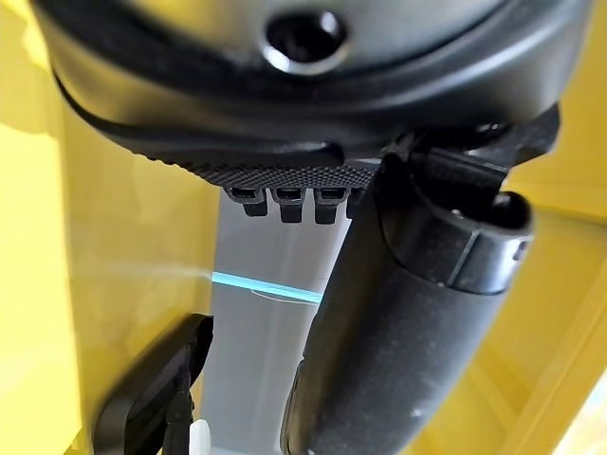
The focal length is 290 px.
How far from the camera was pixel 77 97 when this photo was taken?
6.1 centimetres

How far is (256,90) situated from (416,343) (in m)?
0.066

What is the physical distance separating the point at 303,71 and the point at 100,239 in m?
0.184

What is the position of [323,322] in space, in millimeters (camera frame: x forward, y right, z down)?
(84, 2, 25)

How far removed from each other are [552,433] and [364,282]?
18.0 centimetres

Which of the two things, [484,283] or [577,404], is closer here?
[484,283]

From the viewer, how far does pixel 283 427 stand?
10.6 cm

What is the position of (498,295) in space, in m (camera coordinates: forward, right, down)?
(0.071, 0.045, 0.014)

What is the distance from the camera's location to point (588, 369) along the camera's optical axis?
149 millimetres

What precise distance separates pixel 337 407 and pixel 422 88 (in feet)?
0.287

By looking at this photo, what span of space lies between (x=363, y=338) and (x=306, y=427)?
0.046 m

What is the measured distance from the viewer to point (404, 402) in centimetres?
8.1

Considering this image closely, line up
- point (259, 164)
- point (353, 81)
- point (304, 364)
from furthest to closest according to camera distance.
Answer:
point (304, 364), point (259, 164), point (353, 81)

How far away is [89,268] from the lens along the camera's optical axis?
0.206 metres

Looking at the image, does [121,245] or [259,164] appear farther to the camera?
[121,245]

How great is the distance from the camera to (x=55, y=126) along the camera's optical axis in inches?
5.58

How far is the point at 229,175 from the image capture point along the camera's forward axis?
0.276ft

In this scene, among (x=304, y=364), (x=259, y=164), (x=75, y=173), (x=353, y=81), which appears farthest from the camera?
(x=75, y=173)

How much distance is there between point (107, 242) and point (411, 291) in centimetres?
18.1

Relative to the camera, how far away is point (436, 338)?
0.069 metres

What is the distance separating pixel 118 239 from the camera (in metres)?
0.172

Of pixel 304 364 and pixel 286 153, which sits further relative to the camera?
pixel 304 364

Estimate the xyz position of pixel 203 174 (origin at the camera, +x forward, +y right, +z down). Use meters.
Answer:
(0.081, -0.032, -0.018)
